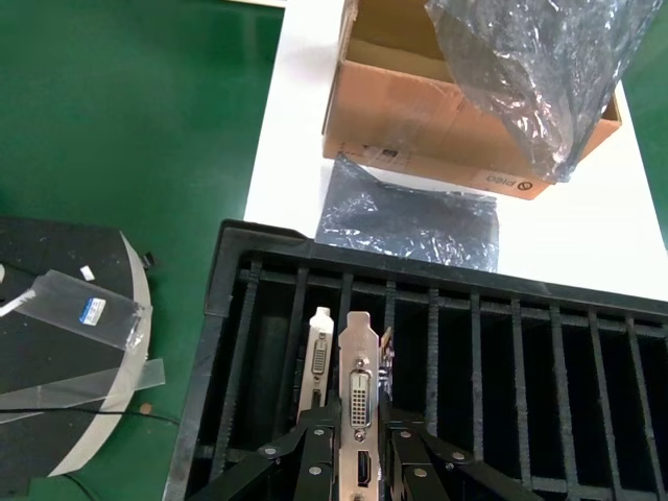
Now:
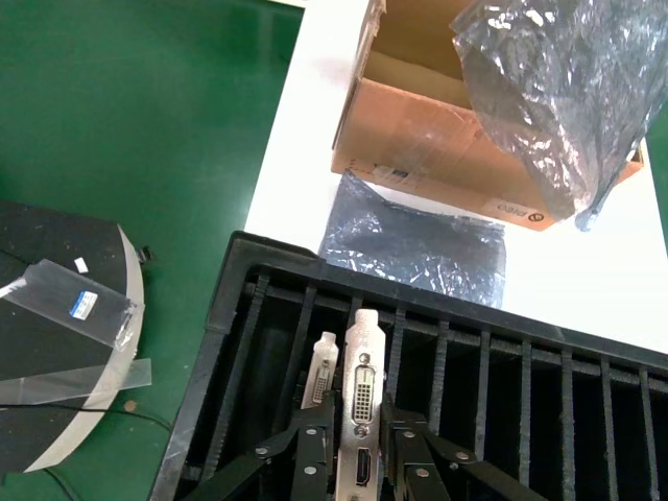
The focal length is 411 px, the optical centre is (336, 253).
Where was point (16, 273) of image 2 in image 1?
[24, 286]
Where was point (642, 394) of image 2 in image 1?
[630, 339]
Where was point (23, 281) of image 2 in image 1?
[32, 292]
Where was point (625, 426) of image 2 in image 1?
[620, 374]
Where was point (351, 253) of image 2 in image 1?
[347, 231]
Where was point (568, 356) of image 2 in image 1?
[556, 311]
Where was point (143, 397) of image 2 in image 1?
[158, 399]
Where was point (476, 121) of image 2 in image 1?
[457, 92]
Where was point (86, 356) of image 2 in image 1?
[99, 361]
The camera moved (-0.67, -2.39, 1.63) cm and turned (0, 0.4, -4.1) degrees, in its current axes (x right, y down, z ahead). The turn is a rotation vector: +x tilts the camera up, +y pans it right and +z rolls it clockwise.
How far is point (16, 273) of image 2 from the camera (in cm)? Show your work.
Match in image 1: (24, 286)
Lens distortion: small
Corrected for the turn = (24, 286) rotated by (0, -0.4, 4.1) degrees = (18, 264)
Shift in y = 264 - 273 = -9 px, too small to triangulate
Estimated depth ~ 90.2 cm
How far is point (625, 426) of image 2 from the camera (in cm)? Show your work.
Match in image 1: (620, 374)
Lens distortion: small
Corrected for the turn = (620, 374) rotated by (0, -0.4, 4.1) degrees = (606, 393)
Shift in y = 393 - 426 = -33 px
Pixels from centre = 393 - 253 = 140 px
Depth = (focal length * move down - pixels from centre * move ahead) / shift = (411 * (-2.39) - 140 * 1.63) / (-33) = (-982.29 - 228.2) / (-33) = -1210.49 / (-33) = 36.7 cm
